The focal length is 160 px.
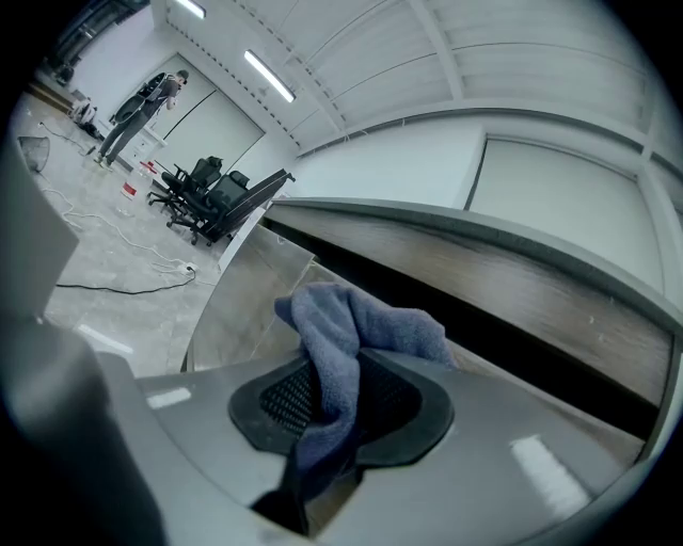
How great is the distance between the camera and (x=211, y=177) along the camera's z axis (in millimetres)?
1861

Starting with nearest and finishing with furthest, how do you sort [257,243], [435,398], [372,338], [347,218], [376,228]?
[435,398] < [372,338] < [376,228] < [347,218] < [257,243]

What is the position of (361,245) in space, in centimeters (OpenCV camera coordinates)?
(1.5, -2.7, 16.6)

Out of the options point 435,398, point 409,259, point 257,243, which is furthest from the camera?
point 257,243

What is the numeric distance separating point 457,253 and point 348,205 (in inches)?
5.69

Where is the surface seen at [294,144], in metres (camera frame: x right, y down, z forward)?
(-1.208, -2.925, 3.008)

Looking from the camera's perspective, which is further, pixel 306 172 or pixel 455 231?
pixel 306 172

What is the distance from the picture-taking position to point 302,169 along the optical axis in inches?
100.55

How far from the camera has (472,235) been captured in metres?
0.104

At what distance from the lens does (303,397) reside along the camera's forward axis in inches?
3.06

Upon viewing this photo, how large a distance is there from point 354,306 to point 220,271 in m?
1.875

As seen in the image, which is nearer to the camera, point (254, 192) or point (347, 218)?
point (347, 218)

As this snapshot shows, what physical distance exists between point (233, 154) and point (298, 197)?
378.0cm

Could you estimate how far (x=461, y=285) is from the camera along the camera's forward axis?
0.315 ft

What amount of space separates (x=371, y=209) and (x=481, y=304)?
0.142 meters

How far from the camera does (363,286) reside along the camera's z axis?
14.9cm

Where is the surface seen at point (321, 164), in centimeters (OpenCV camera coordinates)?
(-36.5, -156.8, 207.3)

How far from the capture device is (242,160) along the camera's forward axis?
255.1 cm

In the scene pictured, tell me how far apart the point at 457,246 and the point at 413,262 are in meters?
0.037

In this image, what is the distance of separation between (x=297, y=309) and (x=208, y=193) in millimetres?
2607

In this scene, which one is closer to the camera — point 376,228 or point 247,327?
point 376,228

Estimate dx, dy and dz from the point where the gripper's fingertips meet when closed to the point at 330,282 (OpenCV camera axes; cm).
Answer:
(-1.1, -4.2, 6.4)

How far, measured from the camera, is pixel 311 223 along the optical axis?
25.2 centimetres

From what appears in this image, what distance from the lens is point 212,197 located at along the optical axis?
64.30 inches

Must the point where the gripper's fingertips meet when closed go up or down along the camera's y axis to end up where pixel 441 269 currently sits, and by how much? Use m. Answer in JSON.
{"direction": "up", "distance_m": 0.055}

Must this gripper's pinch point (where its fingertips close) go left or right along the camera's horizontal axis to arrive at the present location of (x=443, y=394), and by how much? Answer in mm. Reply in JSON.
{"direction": "right", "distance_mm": 48}

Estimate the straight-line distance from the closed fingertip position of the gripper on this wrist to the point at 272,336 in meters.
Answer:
0.116
